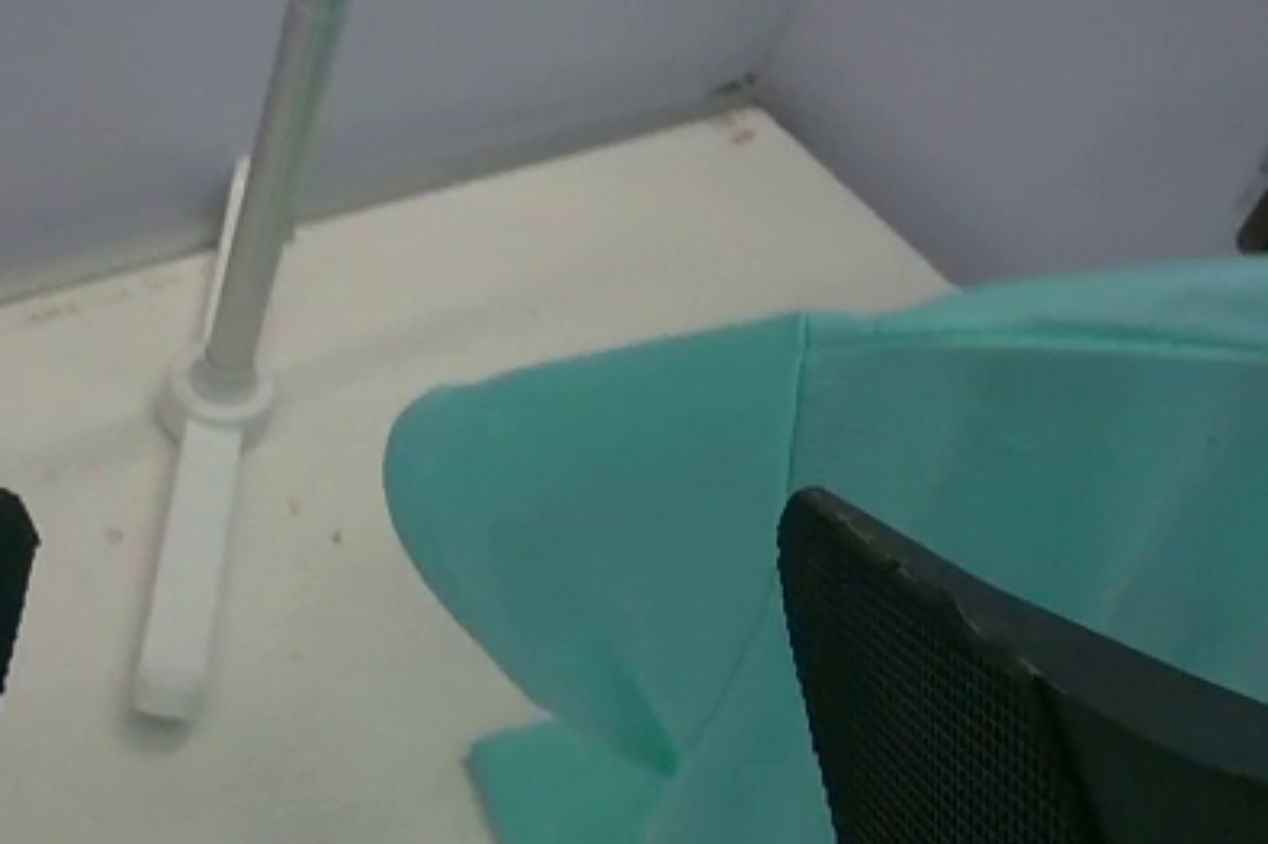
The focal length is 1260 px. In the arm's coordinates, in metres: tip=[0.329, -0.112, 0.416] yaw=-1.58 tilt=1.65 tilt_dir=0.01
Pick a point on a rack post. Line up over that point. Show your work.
Rack post: pixel (312, 40)
Going straight down, the gripper lands: below the picture
Gap right in the picture: about -0.015 m
Gap up in the picture: about 0.359 m
Picture right, in the arm's axes = (cos(yaw), sin(yaw)) = (cos(-1.58), sin(-1.58)) = (-0.009, -1.000)
Picture up, in the arm's axes = (-sin(yaw), cos(yaw)) = (1.000, -0.009)
Move = gap right * picture right + gap up * picture up = -0.015 * (-0.009, -1.000) + 0.359 * (1.000, -0.009) = (0.359, 0.012) m
New position = tip + move = (0.329, -0.112) + (0.359, 0.012) = (0.688, -0.100) m
Length of the move = sqrt(0.359^2 + 0.012^2) = 0.359 m
Lined up to begin with (within 0.02 m)? 0.359 >= 0.02, so no
